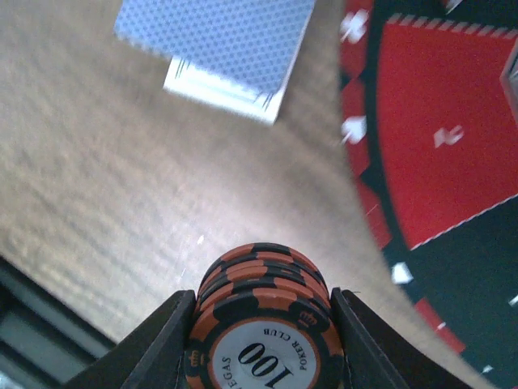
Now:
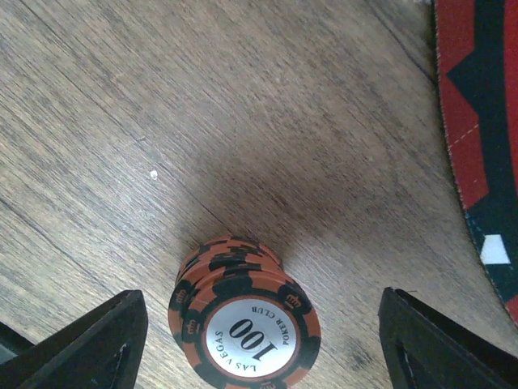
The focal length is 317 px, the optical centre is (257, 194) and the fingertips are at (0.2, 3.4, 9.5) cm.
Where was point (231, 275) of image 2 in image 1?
[235, 296]
